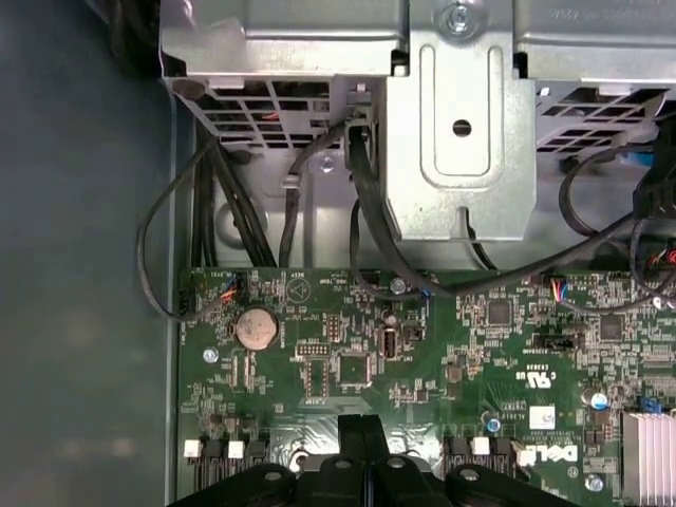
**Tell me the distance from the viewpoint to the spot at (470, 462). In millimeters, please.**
197 millimeters.

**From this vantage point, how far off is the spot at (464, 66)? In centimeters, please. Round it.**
13 centimeters.

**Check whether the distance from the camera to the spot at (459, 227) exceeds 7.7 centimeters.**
Yes.

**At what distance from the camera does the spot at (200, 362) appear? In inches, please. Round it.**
8 inches.

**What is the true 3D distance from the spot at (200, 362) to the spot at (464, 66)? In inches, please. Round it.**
7 inches.

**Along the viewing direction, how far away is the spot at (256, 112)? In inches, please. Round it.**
7 inches.

